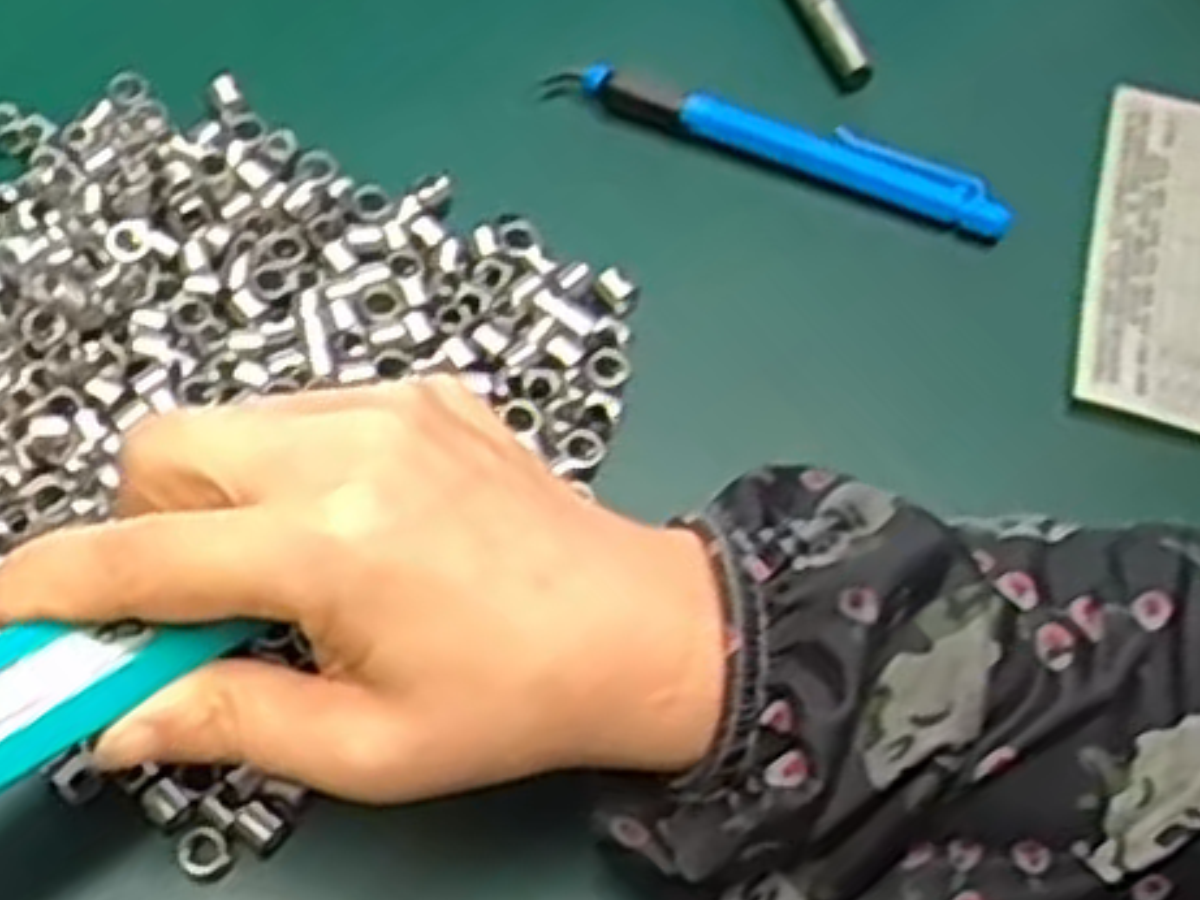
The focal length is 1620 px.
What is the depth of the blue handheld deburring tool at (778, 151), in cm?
42.7
